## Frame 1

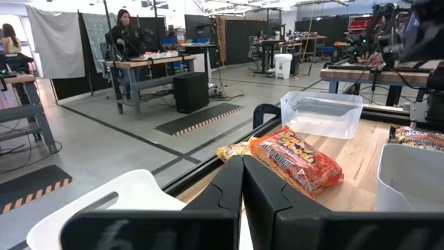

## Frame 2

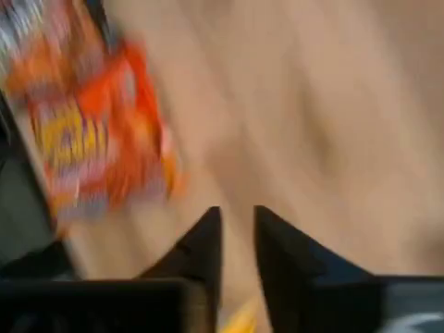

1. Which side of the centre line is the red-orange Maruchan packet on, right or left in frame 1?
right
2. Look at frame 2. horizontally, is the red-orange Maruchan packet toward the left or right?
left
